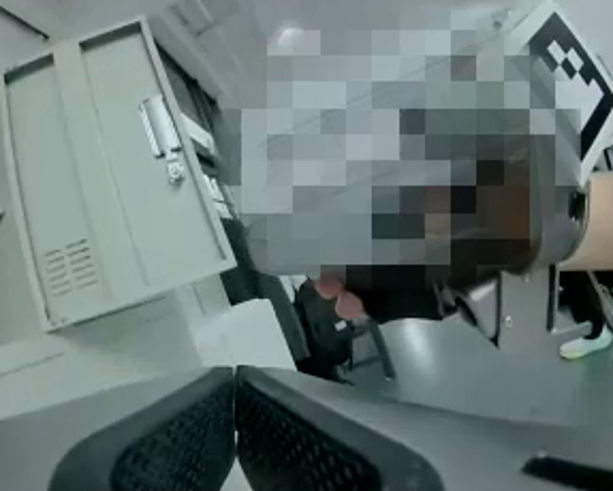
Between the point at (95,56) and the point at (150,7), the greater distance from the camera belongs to the point at (150,7).
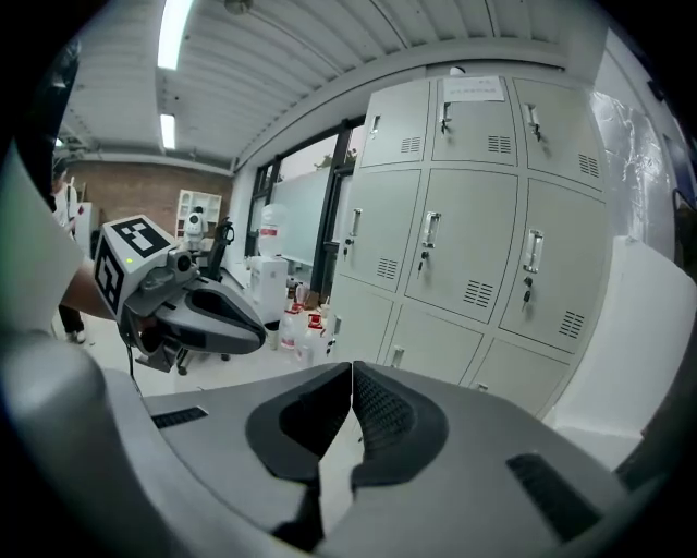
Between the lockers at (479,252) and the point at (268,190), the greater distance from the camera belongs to the point at (268,190).
